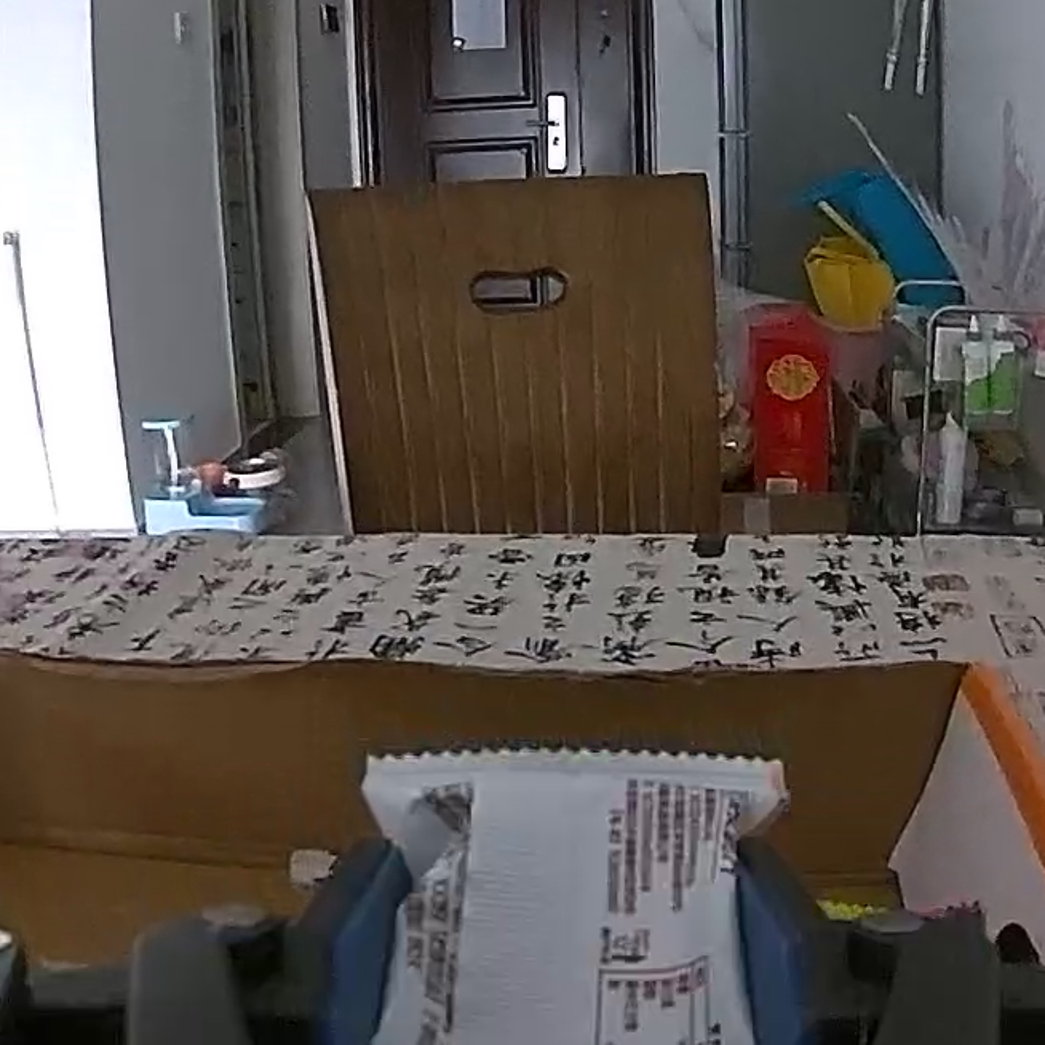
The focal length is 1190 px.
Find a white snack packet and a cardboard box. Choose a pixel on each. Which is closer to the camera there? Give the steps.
White snack packet: pixel (564, 1039), depth ≈ 11.8 cm
Cardboard box: pixel (521, 353), depth ≈ 112.3 cm
Comparison: 11.8 < 112.3
Closer: white snack packet
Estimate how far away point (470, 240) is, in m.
1.110
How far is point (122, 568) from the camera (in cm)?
59.6
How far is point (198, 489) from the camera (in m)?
2.849
